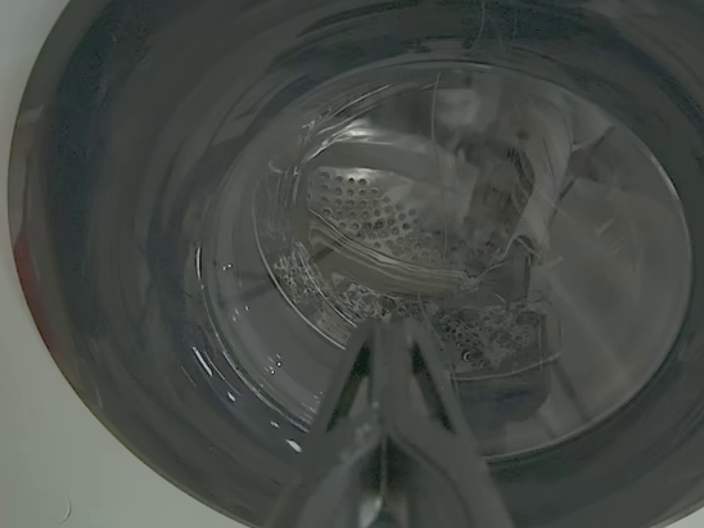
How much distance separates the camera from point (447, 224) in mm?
393

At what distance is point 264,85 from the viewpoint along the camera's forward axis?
0.34 meters

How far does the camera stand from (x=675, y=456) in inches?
15.45

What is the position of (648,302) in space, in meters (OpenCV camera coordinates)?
(0.181, 0.023, 0.372)

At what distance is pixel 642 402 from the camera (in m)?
0.40

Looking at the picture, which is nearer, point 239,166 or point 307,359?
point 239,166

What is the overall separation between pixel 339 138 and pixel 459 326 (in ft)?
0.51

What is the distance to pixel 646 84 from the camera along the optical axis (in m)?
0.30

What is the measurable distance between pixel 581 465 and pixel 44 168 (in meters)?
0.39

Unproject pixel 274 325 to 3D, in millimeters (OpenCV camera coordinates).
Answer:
(-54, 44, 443)

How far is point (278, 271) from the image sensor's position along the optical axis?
42.4 centimetres

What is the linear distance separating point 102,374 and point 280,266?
13.8 cm

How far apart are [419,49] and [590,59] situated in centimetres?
8.2

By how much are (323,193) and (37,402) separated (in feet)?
0.91

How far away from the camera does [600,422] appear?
415 millimetres

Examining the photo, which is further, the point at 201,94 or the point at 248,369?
the point at 248,369

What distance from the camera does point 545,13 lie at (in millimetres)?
289

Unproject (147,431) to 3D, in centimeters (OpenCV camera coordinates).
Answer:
(-14.4, 11.8, 44.0)

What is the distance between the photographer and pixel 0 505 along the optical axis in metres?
0.56

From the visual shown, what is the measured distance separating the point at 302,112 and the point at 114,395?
0.23 metres
